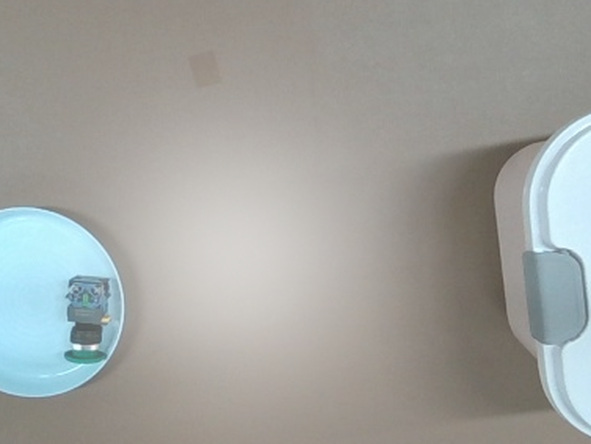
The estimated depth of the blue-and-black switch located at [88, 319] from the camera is 21 inches.
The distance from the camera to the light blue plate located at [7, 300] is 22 inches.
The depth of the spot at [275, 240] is 23 inches.
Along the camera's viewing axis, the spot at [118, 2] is 21 inches out.
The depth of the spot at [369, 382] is 23 inches.
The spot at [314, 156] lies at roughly 22 inches from the camera.
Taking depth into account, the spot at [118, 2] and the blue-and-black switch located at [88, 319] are 11 inches apart.
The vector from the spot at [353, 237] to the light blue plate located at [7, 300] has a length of 13 inches.
